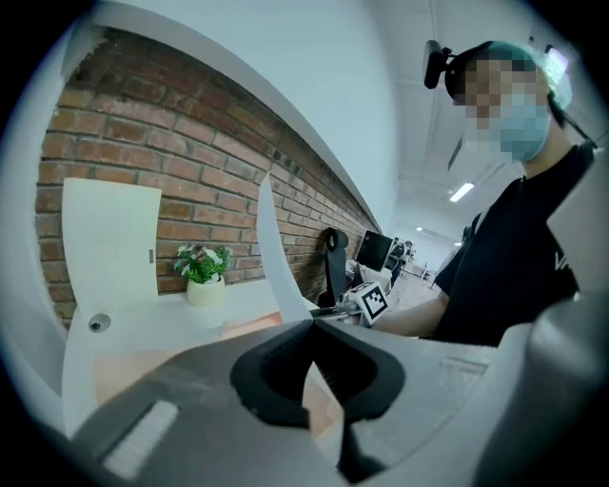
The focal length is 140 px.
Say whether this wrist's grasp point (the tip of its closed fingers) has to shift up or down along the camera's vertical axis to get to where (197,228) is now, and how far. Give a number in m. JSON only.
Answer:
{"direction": "up", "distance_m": 0.107}

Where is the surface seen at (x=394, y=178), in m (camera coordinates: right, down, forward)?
(1.592, -1.256, 2.287)

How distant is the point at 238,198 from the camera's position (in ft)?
1.531

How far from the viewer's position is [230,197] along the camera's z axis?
0.442 metres

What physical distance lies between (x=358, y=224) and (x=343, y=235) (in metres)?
0.802

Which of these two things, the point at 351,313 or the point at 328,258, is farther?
the point at 328,258

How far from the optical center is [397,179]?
2669 mm

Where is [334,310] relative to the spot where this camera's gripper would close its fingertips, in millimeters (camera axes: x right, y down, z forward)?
(48, 85, 179)

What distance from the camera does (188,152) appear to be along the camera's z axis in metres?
0.285

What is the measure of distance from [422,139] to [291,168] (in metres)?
2.763

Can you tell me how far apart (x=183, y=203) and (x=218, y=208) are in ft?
0.374

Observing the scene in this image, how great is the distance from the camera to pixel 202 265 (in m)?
0.361

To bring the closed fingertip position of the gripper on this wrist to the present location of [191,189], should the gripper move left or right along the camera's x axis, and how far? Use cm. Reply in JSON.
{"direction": "left", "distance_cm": 34.6}

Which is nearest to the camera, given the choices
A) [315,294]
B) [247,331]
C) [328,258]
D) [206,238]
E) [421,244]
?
[247,331]

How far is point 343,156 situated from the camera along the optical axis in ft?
2.155

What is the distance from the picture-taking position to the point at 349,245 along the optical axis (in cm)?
173.5

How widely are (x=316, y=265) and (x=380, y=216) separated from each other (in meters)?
1.576

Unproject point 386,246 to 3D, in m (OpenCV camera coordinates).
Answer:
(1.000, 0.012, 1.702)

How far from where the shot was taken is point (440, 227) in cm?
332.0

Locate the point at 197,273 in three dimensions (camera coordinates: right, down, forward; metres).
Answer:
(-0.321, 0.080, 0.352)

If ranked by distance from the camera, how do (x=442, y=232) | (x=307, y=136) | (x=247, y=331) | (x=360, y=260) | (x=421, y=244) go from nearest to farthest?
(x=247, y=331) < (x=307, y=136) < (x=360, y=260) < (x=442, y=232) < (x=421, y=244)

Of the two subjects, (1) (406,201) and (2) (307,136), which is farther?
(1) (406,201)

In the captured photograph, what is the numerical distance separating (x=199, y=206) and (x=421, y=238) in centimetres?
541.5

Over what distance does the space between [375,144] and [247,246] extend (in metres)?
1.220

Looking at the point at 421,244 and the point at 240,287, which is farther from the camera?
the point at 421,244

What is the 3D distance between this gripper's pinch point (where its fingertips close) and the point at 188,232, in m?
0.464

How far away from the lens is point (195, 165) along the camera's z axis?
1.033 feet
